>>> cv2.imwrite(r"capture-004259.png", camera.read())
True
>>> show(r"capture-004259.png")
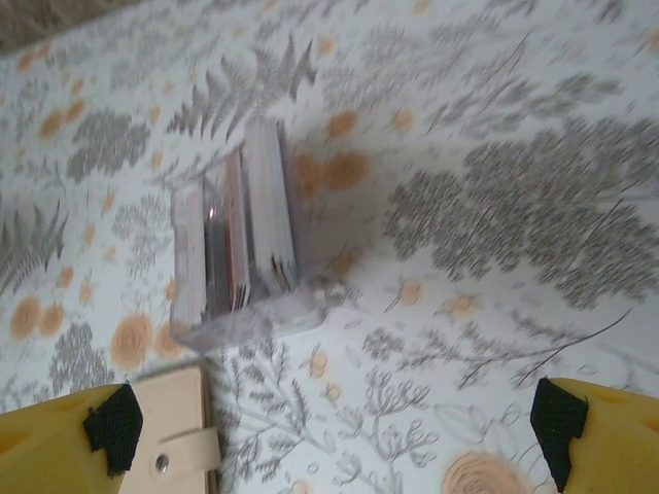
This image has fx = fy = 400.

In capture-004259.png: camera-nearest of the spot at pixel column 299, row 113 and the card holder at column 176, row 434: card holder at column 176, row 434
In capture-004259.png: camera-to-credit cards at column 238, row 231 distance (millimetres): 217
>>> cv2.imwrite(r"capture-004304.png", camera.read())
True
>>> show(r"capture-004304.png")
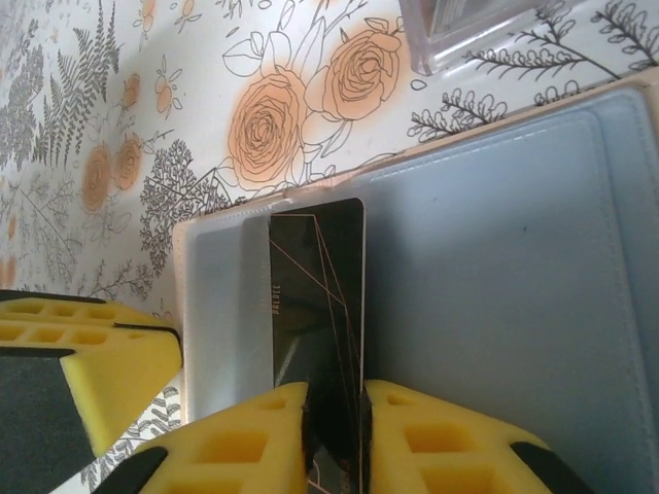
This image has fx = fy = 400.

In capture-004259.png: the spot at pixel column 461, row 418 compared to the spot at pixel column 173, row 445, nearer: spot at pixel column 461, row 418
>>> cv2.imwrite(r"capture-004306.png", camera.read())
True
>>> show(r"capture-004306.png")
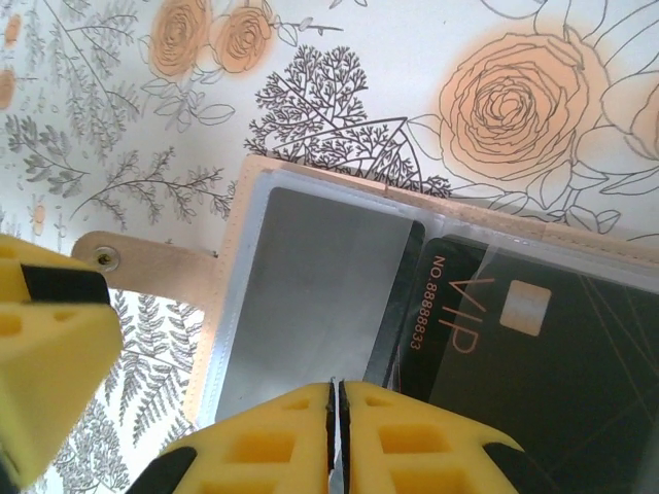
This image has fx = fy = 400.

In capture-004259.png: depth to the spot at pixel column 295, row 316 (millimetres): 228
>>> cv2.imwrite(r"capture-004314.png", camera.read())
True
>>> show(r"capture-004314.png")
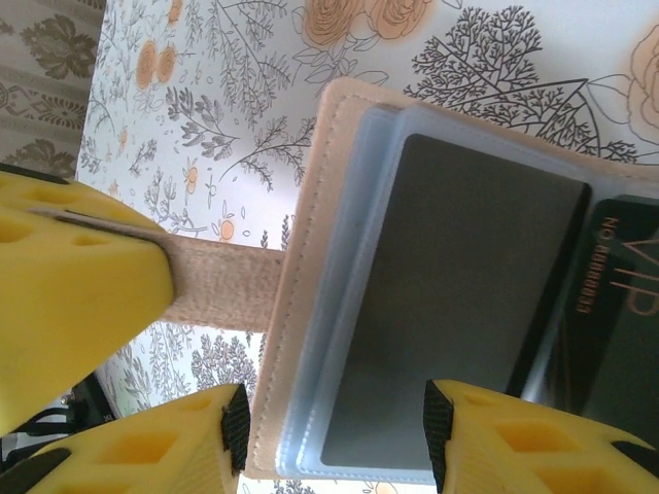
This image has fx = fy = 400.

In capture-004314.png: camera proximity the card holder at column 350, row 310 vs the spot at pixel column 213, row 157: card holder at column 350, row 310
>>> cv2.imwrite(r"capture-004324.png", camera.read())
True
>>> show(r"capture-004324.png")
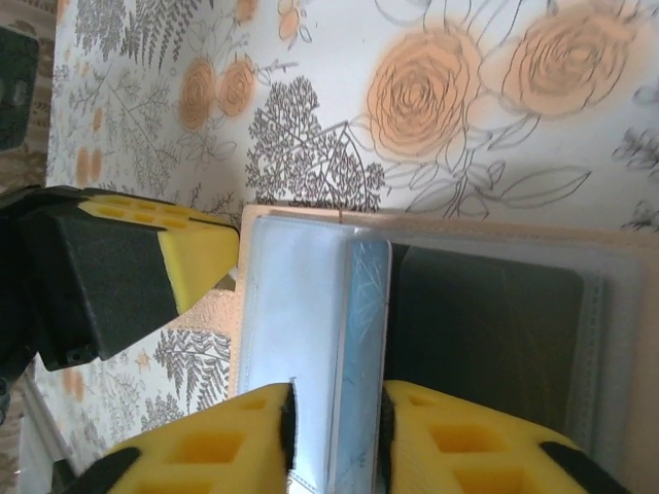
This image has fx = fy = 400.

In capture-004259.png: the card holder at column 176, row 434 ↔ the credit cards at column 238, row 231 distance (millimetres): 135
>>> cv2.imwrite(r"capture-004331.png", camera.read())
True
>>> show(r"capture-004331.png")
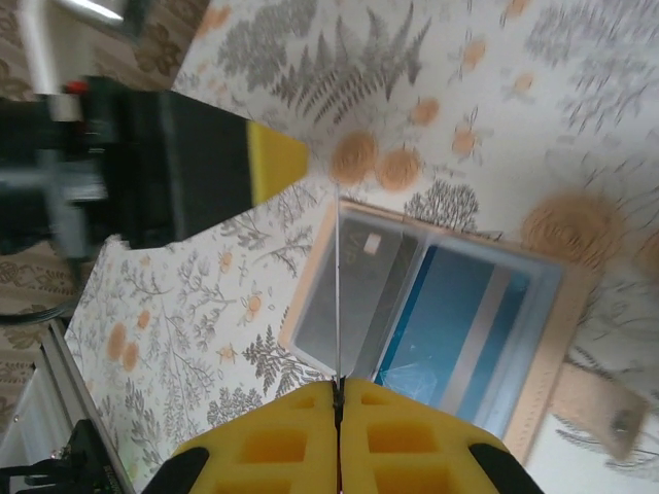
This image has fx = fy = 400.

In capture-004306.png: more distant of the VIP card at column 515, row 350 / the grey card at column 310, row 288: grey card
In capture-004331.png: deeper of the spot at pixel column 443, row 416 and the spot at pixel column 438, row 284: spot at pixel column 438, row 284
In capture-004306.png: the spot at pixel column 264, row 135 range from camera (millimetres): 147
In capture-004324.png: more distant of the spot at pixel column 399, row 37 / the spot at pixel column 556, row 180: spot at pixel column 399, row 37
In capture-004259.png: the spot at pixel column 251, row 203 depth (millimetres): 192
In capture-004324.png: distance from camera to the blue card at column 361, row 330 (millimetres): 96
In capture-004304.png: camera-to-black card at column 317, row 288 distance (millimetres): 94
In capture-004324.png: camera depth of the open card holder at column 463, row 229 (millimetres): 113
